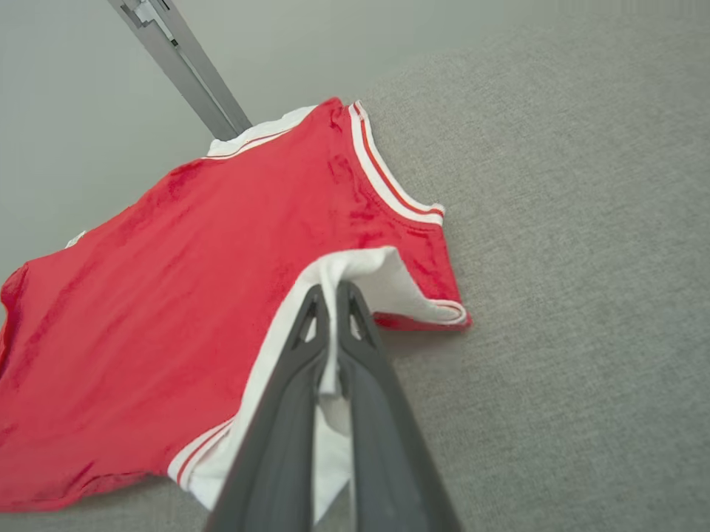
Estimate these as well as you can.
Range to point (80, 23)? Maybe 19.5 inches.
Of the two, point (26, 166) and point (592, 337), which one is farther back? I'd go with point (26, 166).
How far away from the viewer does point (96, 504) sit? The camera is 7.8 inches from point (96, 504).
For this image, determine the depth of point (501, 132). 10.1 inches from the camera.
Guess how far point (334, 199) is from the lens. 10.4 inches.
Say the depth of point (203, 50). I'd estimate 22.4 inches.
